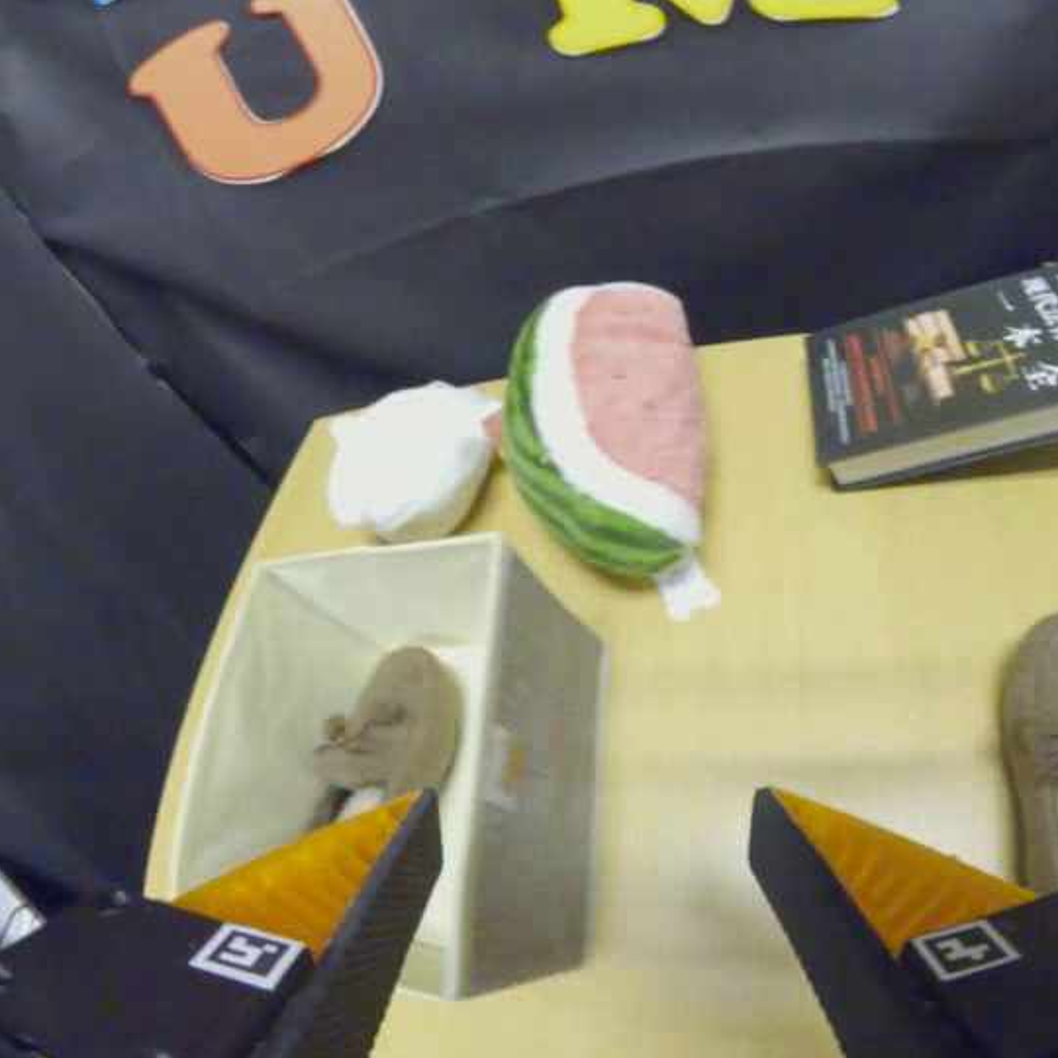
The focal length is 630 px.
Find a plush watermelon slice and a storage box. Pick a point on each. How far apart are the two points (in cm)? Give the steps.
Plush watermelon slice: pixel (606, 428), depth ≈ 42.1 cm
Storage box: pixel (520, 731), depth ≈ 30.9 cm
Difference across the image ≈ 20.2 cm
Depth difference = 42.1 - 30.9 = 11.2 cm
Straight-line distance = √(difference across the image² + depth difference²) = √(20.2² + 11.2²) = 23.1 cm
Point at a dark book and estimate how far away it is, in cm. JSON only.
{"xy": [968, 369], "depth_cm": 41.3}
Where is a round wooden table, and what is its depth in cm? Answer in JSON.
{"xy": [831, 673], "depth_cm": 39.2}
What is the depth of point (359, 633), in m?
0.46
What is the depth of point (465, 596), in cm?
39.1
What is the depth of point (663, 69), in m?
0.47
